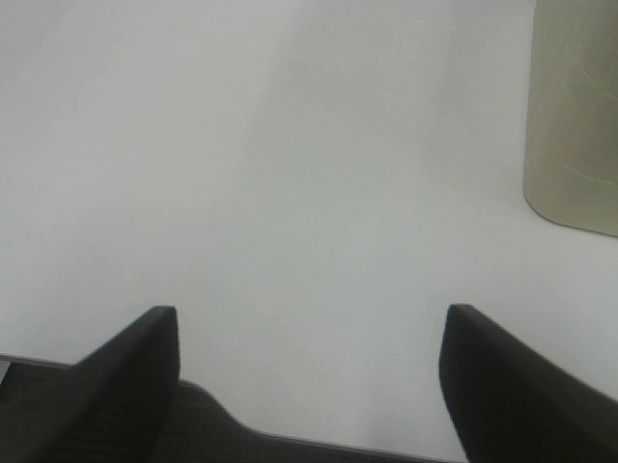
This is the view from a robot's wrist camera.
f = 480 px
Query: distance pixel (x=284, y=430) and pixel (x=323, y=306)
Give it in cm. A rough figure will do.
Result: approx 9 cm
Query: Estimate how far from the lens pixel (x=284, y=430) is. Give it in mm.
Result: 314 mm or so.
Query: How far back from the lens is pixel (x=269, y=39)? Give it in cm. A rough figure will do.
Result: The camera is 52 cm from pixel (x=269, y=39).
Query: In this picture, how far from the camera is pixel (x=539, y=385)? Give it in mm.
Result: About 82 mm from the camera.
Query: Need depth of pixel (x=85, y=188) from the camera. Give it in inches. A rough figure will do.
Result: Maybe 16 in.
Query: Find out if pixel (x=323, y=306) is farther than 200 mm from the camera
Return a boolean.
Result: True
